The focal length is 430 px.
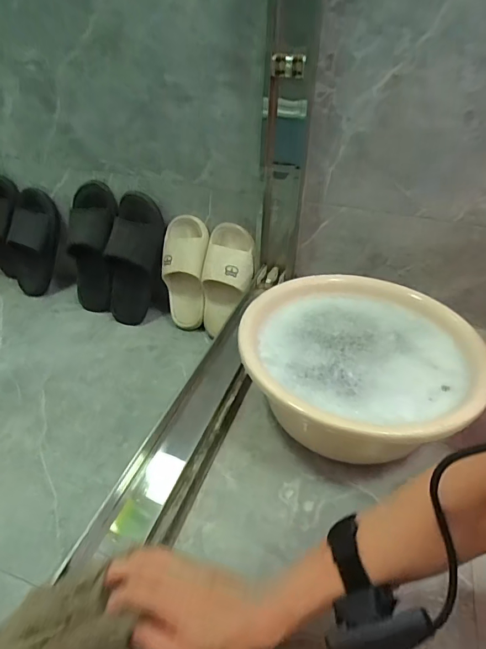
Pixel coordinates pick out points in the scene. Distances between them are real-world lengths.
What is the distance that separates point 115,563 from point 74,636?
6.0 cm

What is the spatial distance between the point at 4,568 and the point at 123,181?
2.252 ft

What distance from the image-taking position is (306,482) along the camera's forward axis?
511 mm

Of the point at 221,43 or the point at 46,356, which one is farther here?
the point at 46,356

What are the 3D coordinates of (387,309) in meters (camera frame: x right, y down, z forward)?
(0.213, -0.021, 0.628)

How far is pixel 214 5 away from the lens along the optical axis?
0.61m

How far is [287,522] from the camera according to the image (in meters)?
0.47

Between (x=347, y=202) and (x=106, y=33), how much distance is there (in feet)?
1.60

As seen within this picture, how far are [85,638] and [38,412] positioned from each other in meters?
0.47

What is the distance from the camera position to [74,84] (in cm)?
79.3

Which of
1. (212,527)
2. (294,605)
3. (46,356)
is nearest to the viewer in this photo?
(294,605)

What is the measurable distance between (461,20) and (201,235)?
1.712 ft

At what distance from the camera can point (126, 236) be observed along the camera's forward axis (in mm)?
839

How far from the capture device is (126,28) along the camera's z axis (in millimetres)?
693

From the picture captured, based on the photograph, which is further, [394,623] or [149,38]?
[149,38]

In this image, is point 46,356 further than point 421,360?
Yes

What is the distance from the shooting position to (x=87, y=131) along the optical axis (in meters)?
0.84

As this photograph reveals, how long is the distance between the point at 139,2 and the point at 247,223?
379mm

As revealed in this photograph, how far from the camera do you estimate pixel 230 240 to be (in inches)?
32.75

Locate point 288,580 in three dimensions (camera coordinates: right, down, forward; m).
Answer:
(0.035, 0.201, 0.336)

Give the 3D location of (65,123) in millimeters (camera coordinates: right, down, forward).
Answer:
(-352, -399, 850)

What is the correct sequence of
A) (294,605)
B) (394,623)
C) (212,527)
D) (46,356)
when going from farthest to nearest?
(46,356) > (212,527) > (294,605) > (394,623)

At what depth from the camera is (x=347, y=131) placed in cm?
66.4
